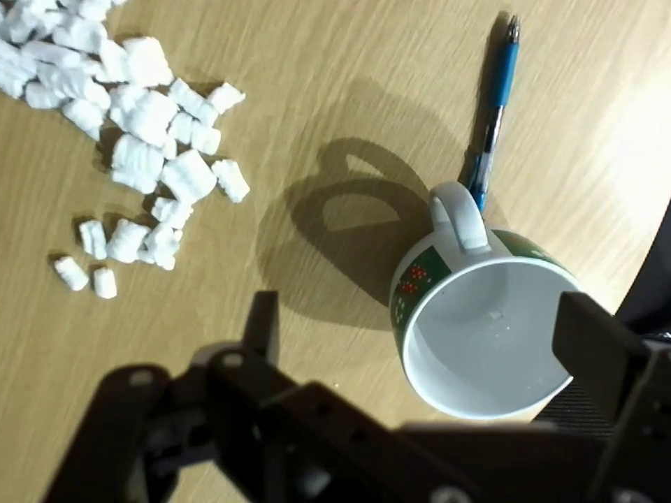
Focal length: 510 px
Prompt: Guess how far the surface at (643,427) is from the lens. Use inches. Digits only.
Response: 3.5

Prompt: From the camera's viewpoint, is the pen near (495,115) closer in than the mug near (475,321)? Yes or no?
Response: yes

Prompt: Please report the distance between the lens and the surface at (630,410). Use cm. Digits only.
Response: 9.3

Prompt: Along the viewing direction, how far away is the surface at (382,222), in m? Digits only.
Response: 0.368

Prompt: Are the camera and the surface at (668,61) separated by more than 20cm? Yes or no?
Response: yes

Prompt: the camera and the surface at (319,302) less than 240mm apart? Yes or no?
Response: no

